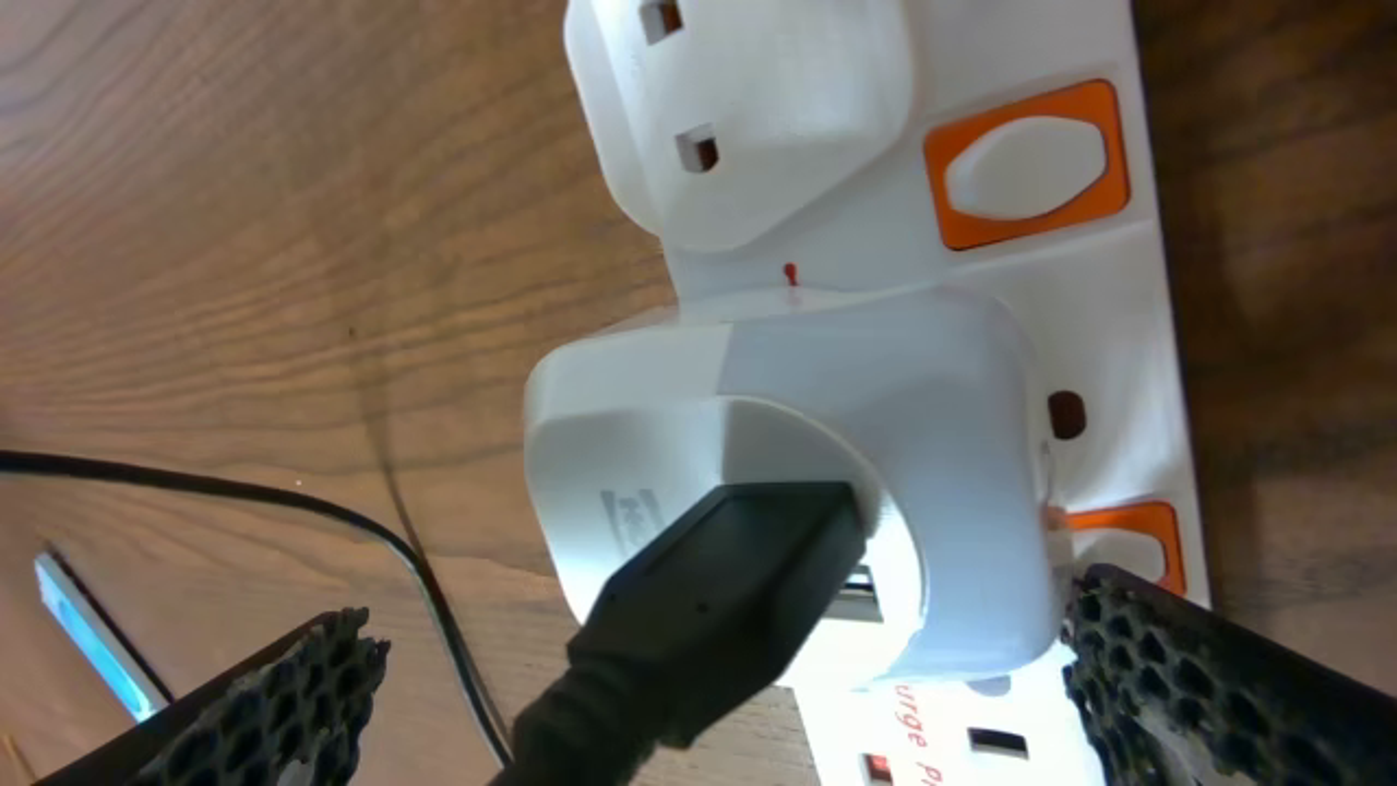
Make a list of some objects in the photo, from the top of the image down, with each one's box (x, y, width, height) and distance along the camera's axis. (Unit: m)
white power strip: [528, 0, 681, 786]; 0.093 m
white plug adapter: [565, 0, 350, 251]; 0.097 m
white plug adapter: [526, 288, 546, 400]; 0.068 m
black power plug: [493, 483, 371, 303]; 0.053 m
light blue device: [35, 552, 133, 171]; 0.456 m

